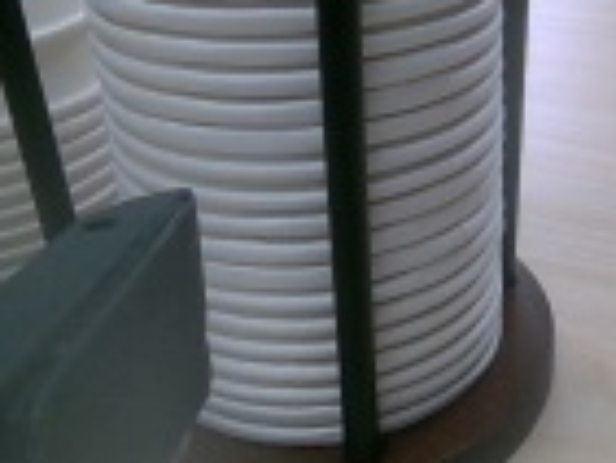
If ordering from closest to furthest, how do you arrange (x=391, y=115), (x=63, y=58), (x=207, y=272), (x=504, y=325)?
(x=391, y=115) → (x=207, y=272) → (x=504, y=325) → (x=63, y=58)

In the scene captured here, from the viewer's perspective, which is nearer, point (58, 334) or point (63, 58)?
point (58, 334)

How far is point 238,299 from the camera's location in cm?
17.0

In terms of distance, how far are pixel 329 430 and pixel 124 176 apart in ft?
0.194

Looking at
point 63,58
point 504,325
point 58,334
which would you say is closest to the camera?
point 58,334

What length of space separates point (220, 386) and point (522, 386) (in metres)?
0.060

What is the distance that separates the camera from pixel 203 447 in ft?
0.612

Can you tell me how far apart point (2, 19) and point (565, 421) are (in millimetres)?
133

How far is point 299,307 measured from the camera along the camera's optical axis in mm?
168

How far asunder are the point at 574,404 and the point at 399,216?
69 mm

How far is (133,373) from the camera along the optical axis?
0.087m

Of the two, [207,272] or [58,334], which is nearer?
[58,334]

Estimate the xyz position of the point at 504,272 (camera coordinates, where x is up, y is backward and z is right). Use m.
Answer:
(-0.010, -0.216, 0.046)

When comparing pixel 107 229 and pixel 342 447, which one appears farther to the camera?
pixel 342 447

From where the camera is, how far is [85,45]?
0.237 metres

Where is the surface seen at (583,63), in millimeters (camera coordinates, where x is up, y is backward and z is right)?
(71, -386, 116)

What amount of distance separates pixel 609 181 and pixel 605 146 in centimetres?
2.8

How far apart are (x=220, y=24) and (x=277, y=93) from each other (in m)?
0.013

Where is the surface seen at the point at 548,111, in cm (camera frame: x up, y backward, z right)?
(4.4, -34.2, 8.9)

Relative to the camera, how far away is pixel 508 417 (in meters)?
0.185

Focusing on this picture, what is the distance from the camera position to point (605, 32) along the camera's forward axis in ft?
1.375

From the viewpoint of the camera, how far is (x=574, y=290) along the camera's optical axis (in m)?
0.238

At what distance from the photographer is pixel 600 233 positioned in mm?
262
